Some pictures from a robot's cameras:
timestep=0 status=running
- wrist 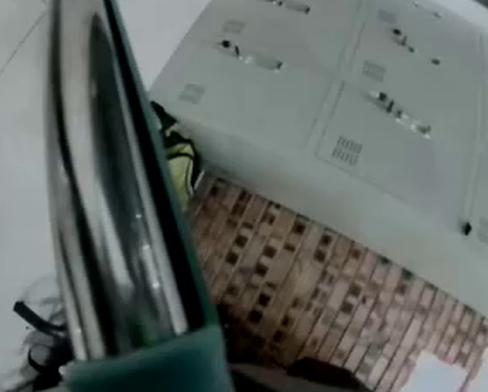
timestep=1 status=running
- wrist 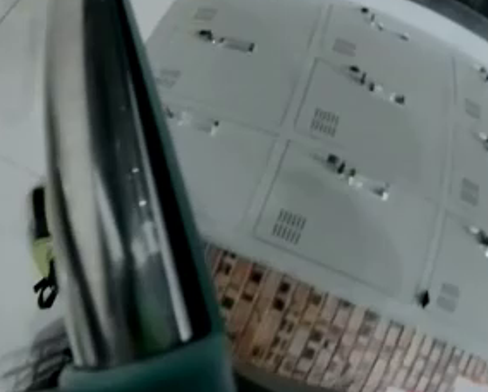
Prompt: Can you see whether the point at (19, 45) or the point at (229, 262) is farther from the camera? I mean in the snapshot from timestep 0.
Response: It would be the point at (229, 262).

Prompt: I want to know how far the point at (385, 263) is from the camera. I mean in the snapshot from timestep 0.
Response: 952 millimeters, roughly.

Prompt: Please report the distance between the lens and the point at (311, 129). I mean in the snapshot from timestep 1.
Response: Around 641 millimeters.

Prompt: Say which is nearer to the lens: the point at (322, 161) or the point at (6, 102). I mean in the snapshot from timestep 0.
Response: The point at (6, 102) is closer to the camera.

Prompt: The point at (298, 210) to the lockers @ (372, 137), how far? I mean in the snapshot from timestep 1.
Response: That's roughly 274 millimeters.

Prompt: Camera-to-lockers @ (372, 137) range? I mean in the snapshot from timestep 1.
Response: About 643 millimeters.

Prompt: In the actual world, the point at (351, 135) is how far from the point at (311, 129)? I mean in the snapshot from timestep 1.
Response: About 98 millimeters apart.

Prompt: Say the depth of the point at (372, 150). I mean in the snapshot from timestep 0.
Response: It's about 639 millimeters away.

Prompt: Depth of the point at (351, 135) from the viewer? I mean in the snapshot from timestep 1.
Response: Maybe 641 millimeters.

